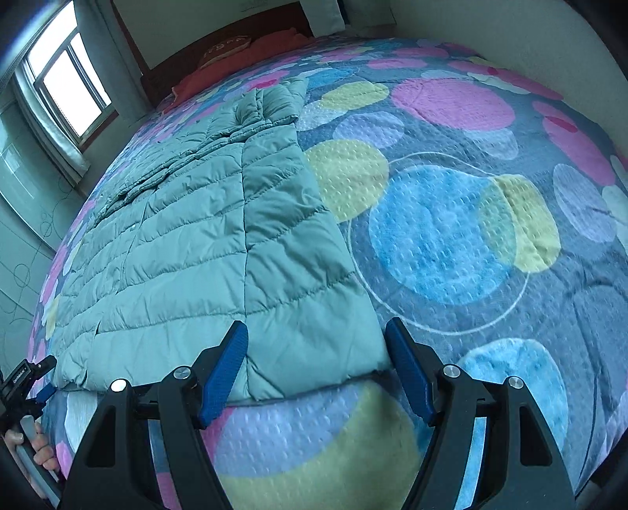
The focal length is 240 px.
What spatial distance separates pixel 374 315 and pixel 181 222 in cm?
19.0

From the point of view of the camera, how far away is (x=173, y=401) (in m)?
0.06

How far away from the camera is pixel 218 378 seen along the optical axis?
0.08 metres

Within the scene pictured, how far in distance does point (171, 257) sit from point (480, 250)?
0.23m

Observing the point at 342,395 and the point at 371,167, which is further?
the point at 371,167

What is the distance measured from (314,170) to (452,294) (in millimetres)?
153

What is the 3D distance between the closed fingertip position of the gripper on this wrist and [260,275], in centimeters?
4.9

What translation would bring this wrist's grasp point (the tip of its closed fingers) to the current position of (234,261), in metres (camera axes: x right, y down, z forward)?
(-0.058, -0.038, 0.029)

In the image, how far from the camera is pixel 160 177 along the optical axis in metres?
0.27

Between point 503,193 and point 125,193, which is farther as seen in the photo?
point 125,193

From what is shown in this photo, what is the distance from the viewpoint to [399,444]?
0.270 feet

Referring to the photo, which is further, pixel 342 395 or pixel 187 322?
pixel 187 322

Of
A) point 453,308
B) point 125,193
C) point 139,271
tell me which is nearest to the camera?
point 453,308

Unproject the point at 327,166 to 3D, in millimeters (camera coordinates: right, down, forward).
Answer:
(9, -87, 203)

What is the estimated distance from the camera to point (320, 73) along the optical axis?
1.322 feet

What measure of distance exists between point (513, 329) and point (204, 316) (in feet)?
0.59

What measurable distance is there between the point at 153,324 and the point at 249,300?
0.254 feet

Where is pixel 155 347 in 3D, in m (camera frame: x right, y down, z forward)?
(-0.105, 0.054, 0.123)

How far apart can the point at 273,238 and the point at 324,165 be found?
9.2 centimetres

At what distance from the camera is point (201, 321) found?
0.13m

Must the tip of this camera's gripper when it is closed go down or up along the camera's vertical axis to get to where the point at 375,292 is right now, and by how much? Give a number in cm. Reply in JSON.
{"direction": "up", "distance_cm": 2.0}

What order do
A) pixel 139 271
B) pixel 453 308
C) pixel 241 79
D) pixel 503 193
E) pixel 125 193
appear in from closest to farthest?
1. pixel 453 308
2. pixel 503 193
3. pixel 139 271
4. pixel 125 193
5. pixel 241 79

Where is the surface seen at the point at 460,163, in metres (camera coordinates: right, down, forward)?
(0.119, -0.084, 0.164)

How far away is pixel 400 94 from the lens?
249mm

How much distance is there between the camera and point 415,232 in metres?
0.14

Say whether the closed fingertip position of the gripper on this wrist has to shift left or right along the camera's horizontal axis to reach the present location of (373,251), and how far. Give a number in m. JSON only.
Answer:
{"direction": "right", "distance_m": 0.033}

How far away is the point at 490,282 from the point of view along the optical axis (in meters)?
0.12
